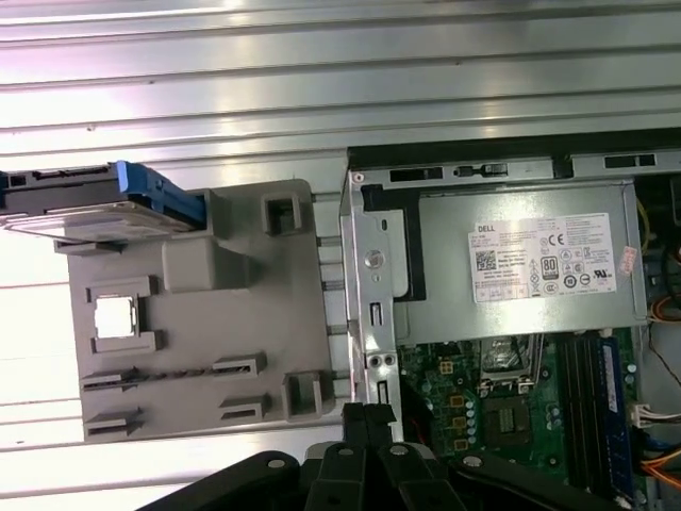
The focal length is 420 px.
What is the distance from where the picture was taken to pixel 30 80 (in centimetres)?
37.9

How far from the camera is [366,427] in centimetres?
13.7

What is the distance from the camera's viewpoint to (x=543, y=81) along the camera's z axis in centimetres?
38.9

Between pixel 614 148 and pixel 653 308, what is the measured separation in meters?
0.20

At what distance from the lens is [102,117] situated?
1.245ft

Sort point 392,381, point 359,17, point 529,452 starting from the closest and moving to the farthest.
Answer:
1. point 392,381
2. point 529,452
3. point 359,17

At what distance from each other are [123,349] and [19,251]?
134mm

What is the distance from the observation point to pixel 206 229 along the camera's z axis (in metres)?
0.33

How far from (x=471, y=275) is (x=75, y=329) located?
33.5 centimetres

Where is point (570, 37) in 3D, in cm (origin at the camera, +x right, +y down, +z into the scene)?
(21.7, -21.0, 39.1)

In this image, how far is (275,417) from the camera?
0.36 m

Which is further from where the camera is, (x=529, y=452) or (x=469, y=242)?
(x=529, y=452)

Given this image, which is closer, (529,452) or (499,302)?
(499,302)

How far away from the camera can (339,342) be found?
14.78 inches

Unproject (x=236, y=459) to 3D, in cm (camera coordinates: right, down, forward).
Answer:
(-8.9, 17.3, 36.7)

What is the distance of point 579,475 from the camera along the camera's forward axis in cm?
35.5

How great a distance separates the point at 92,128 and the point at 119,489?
32.3cm

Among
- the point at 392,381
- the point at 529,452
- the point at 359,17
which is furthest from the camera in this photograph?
the point at 359,17

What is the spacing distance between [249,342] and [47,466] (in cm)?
21.0

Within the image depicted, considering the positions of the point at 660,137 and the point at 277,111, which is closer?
the point at 660,137

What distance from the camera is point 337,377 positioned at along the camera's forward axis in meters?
0.37

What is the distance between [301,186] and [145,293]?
162 mm

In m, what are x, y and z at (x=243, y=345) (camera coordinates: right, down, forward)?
(-0.083, 0.073, 0.366)
